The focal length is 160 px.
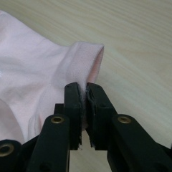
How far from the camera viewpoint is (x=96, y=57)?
104 millimetres

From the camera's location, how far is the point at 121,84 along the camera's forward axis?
19.5 centimetres

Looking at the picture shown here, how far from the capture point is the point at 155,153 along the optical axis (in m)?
0.053

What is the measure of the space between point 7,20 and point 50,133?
0.156m

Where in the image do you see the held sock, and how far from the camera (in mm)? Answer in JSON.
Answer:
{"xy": [21, 61], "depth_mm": 142}

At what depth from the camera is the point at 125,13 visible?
24.1 centimetres

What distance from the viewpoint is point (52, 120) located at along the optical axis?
6.8 centimetres

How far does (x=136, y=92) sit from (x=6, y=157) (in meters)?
0.166

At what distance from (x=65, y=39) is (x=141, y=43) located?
10.5cm

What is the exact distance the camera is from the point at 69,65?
0.345ft

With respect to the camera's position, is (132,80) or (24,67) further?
(132,80)

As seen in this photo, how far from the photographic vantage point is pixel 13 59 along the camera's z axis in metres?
0.147

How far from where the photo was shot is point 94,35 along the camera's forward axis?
0.227 m

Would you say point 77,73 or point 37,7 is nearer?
point 77,73

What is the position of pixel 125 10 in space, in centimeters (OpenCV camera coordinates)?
(6.0, -11.4, 24.3)

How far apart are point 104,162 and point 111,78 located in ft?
0.315

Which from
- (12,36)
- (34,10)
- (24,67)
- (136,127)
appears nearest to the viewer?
(136,127)

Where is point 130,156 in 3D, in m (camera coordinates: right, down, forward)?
(0.015, 0.024, 0.054)
